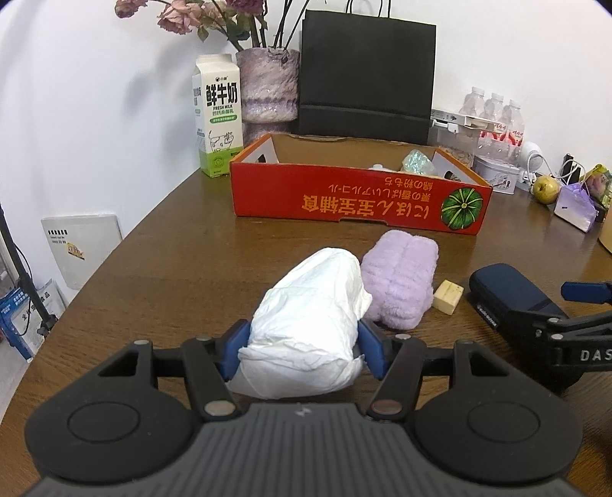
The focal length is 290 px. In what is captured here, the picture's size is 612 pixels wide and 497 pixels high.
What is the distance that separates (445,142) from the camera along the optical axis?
0.496m

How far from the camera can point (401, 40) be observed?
394mm

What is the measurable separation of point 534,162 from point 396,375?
783 millimetres

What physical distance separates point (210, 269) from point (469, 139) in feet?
1.790

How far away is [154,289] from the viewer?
9.19 inches

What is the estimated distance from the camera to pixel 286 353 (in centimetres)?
11.6

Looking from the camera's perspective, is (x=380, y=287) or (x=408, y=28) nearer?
(x=380, y=287)

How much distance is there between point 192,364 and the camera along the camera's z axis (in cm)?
8.0

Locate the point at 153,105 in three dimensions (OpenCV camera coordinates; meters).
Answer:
(-0.374, -0.370, 0.563)

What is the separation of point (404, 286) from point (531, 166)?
2.239 ft

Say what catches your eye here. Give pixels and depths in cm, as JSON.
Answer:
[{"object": "rolled lilac towel", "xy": [400, 283], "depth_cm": 18.6}, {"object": "small cream block", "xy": [448, 296], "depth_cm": 21.5}, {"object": "black paper bag", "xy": [365, 73], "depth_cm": 44.1}, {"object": "milk carton", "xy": [218, 115], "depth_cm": 44.1}, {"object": "white crumpled packet", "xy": [312, 321], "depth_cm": 13.0}]

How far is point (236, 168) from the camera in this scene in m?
0.315

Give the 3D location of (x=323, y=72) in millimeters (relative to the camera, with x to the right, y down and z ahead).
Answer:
(34, -334, 446)

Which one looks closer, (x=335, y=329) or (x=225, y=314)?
(x=335, y=329)

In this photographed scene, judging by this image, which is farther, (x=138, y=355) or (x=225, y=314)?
(x=225, y=314)

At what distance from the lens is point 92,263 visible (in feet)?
2.673

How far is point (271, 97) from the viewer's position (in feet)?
1.496

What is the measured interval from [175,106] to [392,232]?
0.608 metres
